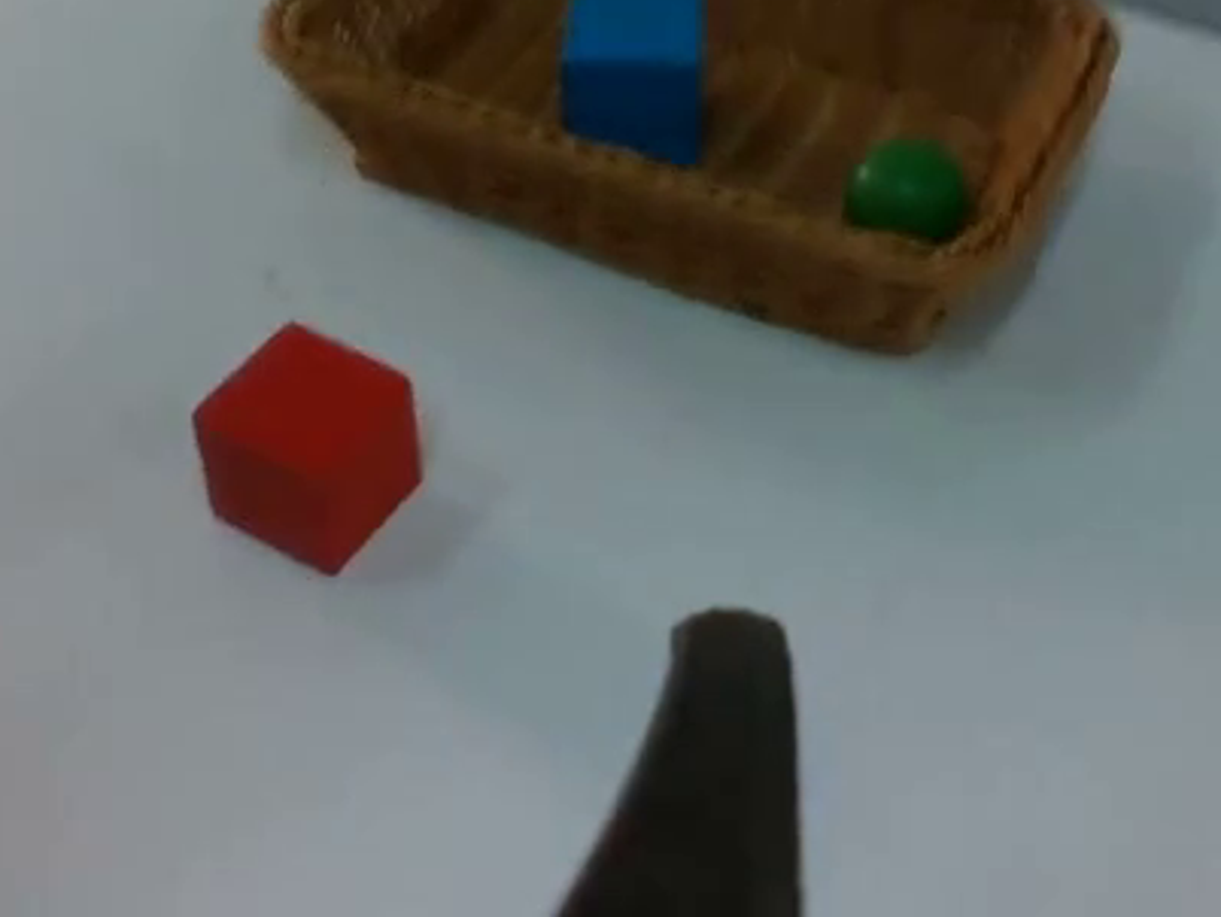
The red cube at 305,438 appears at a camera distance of fifty-six centimetres.
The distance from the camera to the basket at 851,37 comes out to seventy-six centimetres.
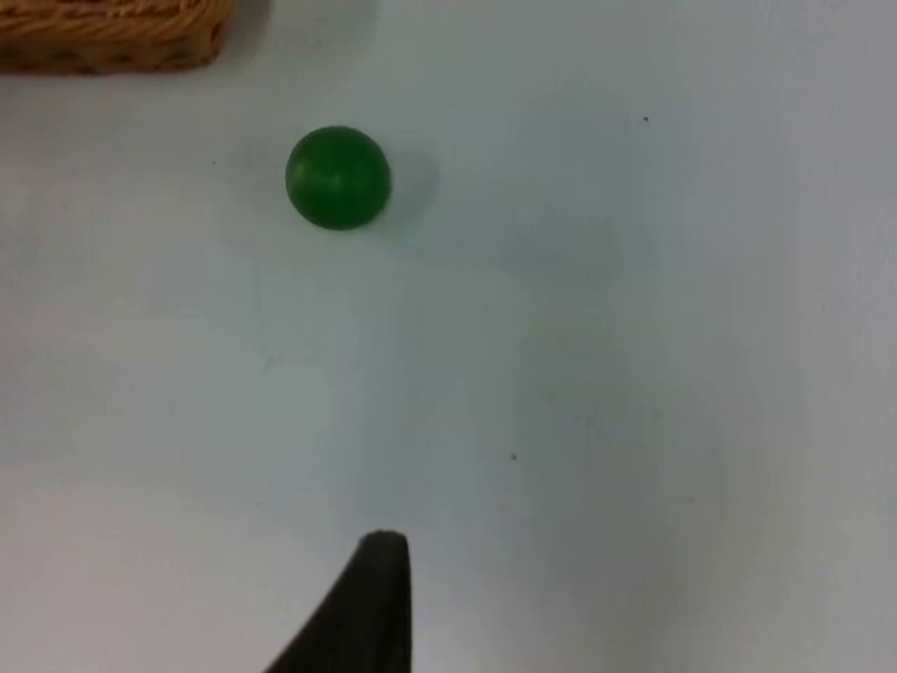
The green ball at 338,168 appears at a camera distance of thirty-six centimetres.
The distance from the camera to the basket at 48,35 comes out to thirty-five centimetres.
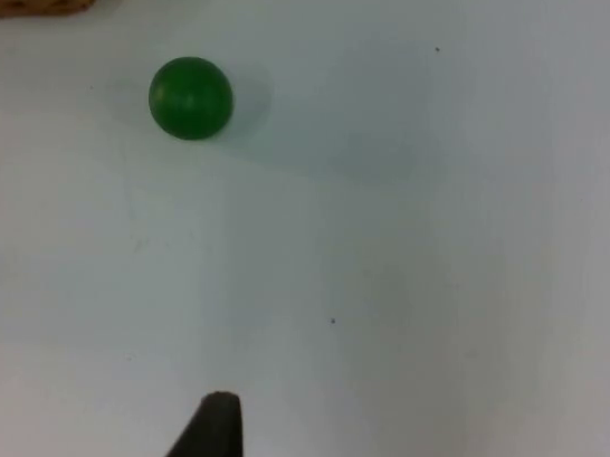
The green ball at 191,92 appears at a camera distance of thirty-five centimetres.
